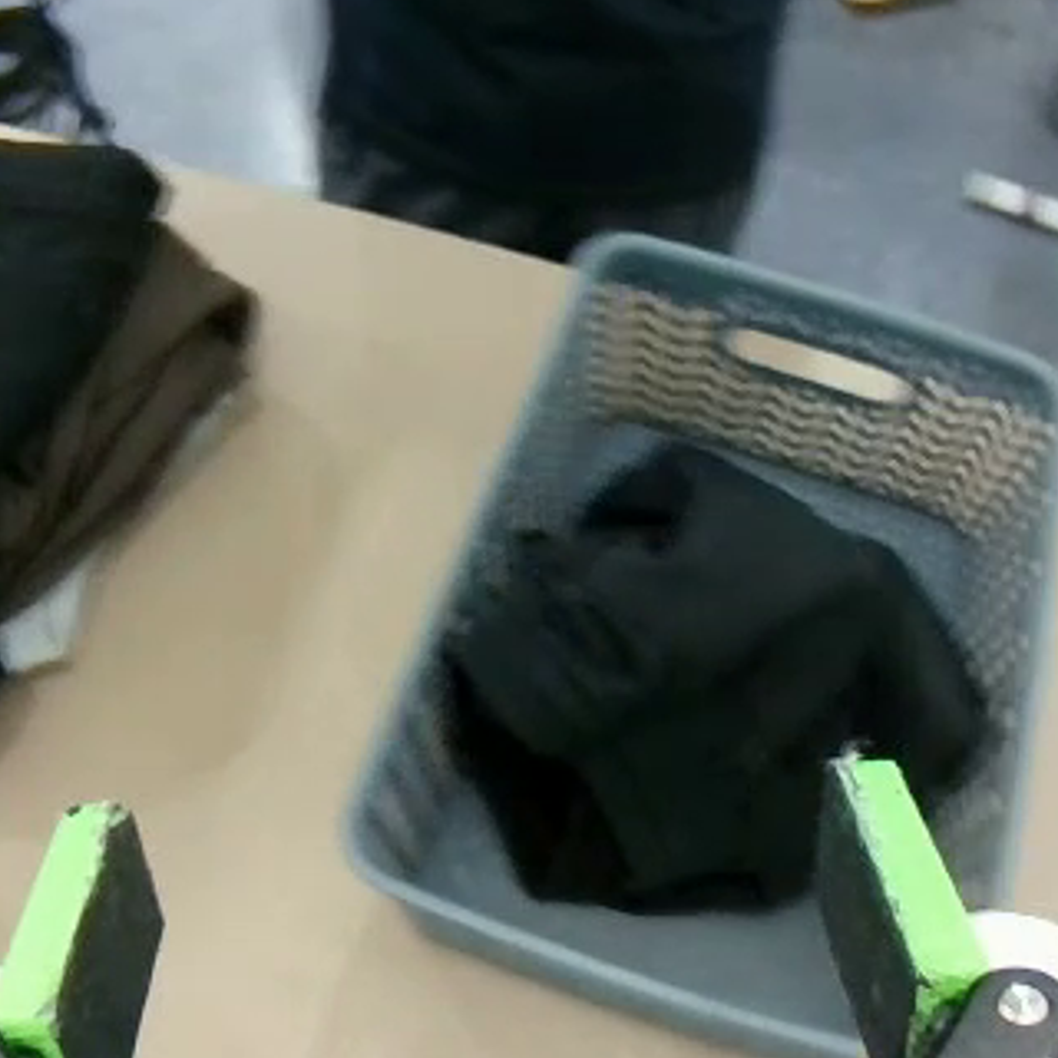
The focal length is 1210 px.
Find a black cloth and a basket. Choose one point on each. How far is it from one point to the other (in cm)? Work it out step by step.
Black cloth: at (666, 666), depth ≈ 39.5 cm
Basket: at (917, 434), depth ≈ 55.4 cm
Gap across the image ≈ 16.4 cm
Depth gap = 55.4 - 39.5 = 15.9 cm
Straight-line distance = √(gap across the image² + depth gap²) = √(16.4² + 15.9²) = 22.8 cm
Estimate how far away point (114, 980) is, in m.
0.122
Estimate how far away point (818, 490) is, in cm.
60.5
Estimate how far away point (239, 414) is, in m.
0.625
